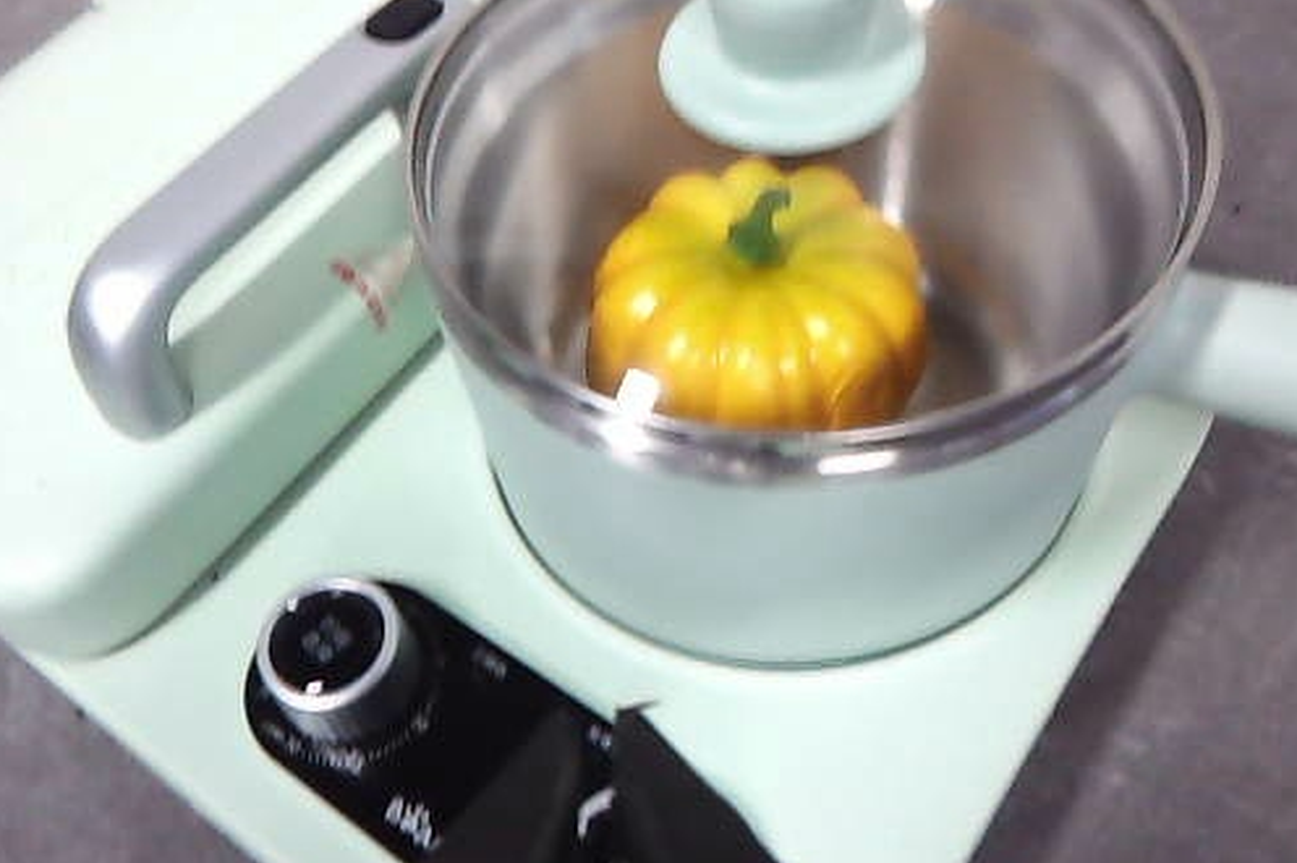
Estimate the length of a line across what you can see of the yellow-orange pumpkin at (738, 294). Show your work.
Physical size ≈ 7.5 cm
Edge pixels: (594, 294), (924, 294)
Size in the image = 924 - 594 = 330 px
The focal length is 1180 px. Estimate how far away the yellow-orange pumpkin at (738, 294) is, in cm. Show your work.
Distance from the camera = focal length * physical size / size in the image = 1180 * 7.5 / 330 = 26.8 cm
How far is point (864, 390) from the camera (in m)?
0.262
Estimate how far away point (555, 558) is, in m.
0.279
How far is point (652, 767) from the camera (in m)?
0.106
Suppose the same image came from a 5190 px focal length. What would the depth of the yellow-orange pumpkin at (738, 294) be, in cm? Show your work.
Distance from the camera = focal length * physical size / size in the image = 5190 * 7.5 / 330 = 118.0 cm
